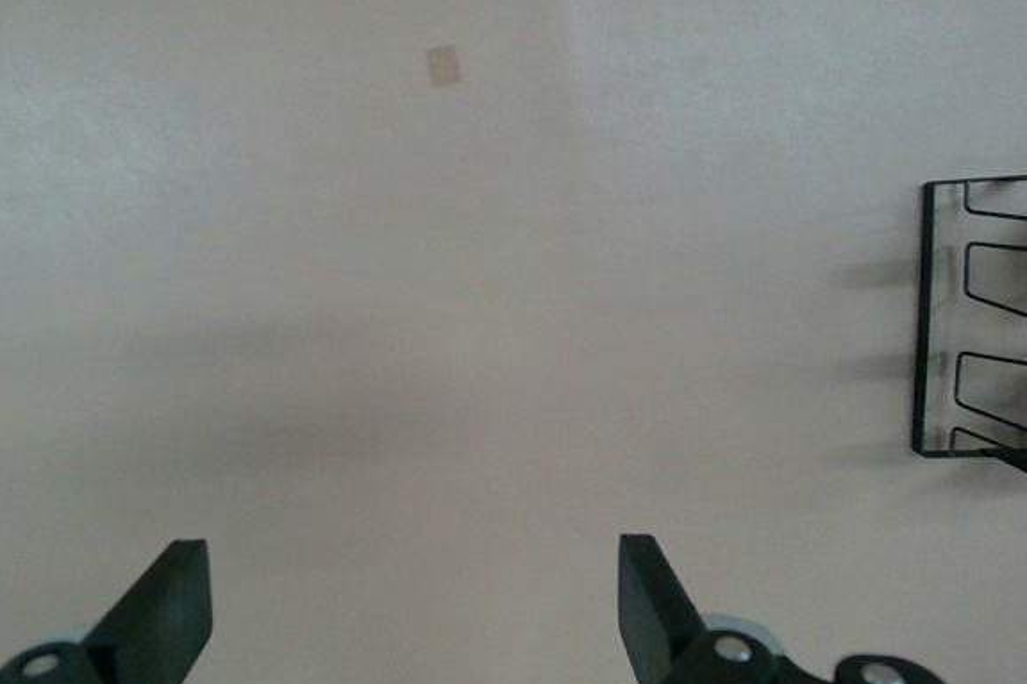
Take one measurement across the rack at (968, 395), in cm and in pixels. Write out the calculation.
Real span: about 22.8 cm
Opposite edges: (968, 179), (968, 456)
Span in pixels = 456 - 179 = 277 px
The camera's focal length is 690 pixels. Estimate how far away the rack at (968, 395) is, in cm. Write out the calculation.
Distance from the camera = focal length * real span / span in pixels = 690 * 22.8 / 277 = 56.8 cm
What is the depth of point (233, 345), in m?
0.588
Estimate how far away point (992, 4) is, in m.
0.521
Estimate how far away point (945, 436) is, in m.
0.570
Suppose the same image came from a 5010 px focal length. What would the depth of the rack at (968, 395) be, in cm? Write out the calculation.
Distance from the camera = focal length * real span / span in pixels = 5010 * 22.8 / 277 = 412.4 cm
